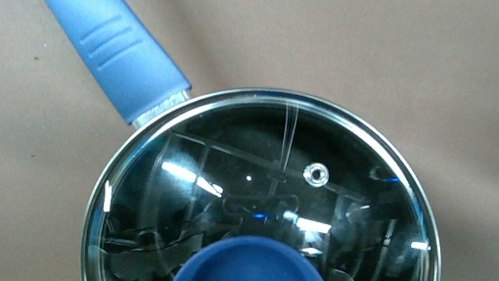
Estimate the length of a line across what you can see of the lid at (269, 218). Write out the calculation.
Actual size ≈ 15.7 cm
Opposite edges: (90, 203), (436, 232)
Size in pixels = √((436 - 90)² + (232 - 203)²) = 347 px
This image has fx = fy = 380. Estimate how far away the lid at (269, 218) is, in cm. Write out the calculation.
Distance from the camera = focal length · actual size / size in pixels = 380 · 15.7 / 347 = 17.2 cm
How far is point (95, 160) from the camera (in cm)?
26.8
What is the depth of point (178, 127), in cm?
16.8
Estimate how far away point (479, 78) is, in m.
0.258
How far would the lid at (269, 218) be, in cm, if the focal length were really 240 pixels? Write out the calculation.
Distance from the camera = focal length · actual size / size in pixels = 240 · 15.7 / 347 = 10.9 cm
